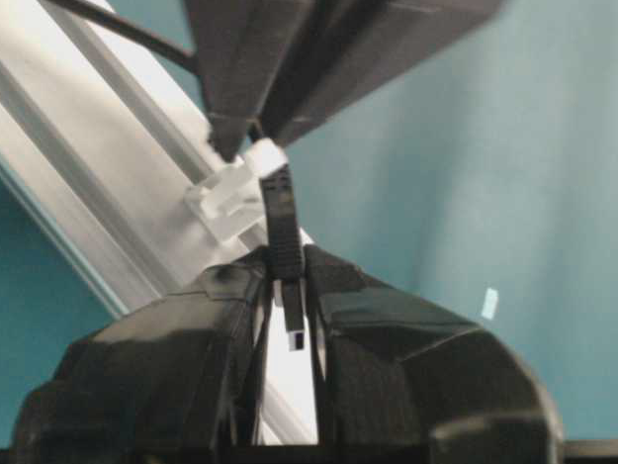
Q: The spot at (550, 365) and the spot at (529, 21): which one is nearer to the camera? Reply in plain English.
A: Going with the spot at (550, 365).
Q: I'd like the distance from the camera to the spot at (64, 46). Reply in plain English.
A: Close to 0.200 metres.
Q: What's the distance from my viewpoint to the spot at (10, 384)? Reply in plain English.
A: It's about 0.185 metres away.
